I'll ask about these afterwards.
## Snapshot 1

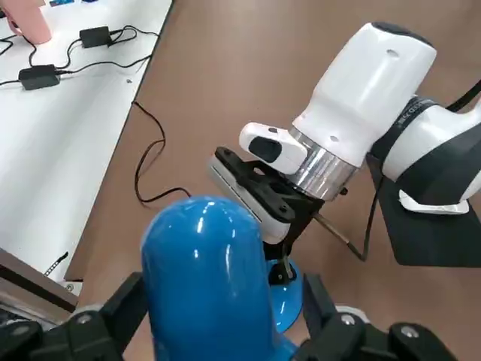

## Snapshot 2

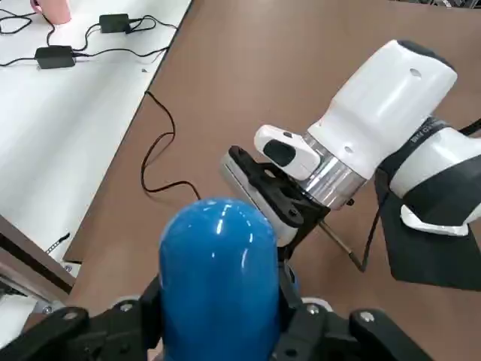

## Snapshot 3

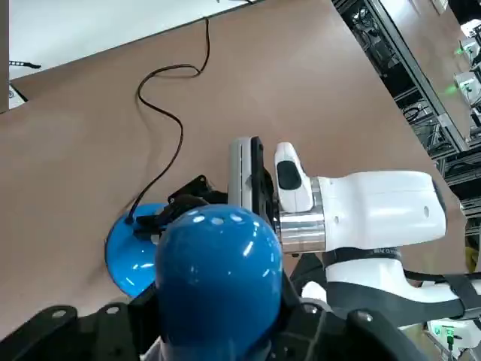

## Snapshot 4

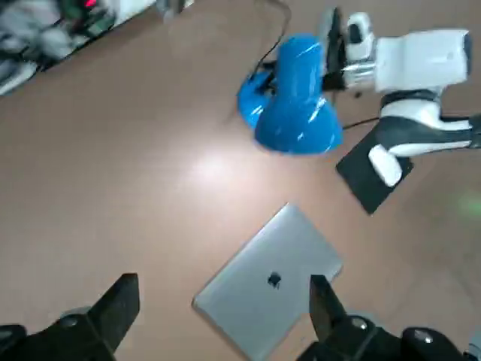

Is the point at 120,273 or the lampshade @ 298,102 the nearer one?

The lampshade @ 298,102.

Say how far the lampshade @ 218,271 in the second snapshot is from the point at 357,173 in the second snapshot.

~223 millimetres.

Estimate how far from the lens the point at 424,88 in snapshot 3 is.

~1740 millimetres.

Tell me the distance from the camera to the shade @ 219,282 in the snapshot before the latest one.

~108 millimetres.

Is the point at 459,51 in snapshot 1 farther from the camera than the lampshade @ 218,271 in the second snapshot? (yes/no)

Yes.

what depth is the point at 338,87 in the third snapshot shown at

~959 millimetres.

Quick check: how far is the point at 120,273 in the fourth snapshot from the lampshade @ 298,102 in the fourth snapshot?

~460 millimetres.

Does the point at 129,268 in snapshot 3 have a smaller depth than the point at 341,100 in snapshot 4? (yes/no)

Yes.

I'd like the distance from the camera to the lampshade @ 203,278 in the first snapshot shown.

~123 millimetres.

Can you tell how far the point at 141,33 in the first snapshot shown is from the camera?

~940 millimetres.

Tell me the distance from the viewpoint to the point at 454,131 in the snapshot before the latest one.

~1759 millimetres.

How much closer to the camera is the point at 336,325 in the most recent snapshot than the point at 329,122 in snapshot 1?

187 millimetres.

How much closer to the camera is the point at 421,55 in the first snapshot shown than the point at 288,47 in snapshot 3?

595 millimetres.

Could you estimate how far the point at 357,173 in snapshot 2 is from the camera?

~295 millimetres.

